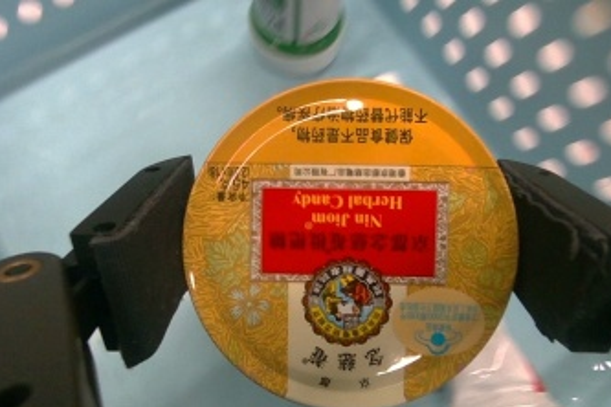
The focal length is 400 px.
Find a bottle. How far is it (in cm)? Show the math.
Position in the image: (298, 32)
Endpoints: (252, 36), (340, 36)
Size in the image = 340 - 252 = 88 px
True size ≈ 3.6 cm
Depth = focal length * true size / size in the image = 400 * 3.6 / 88 = 16.4 cm
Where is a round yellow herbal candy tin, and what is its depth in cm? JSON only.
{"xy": [349, 242], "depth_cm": 7.7}
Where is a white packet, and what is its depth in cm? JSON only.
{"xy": [501, 389], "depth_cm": 13.4}
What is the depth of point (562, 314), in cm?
7.4
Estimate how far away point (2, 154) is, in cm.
16.6
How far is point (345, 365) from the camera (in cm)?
7.6
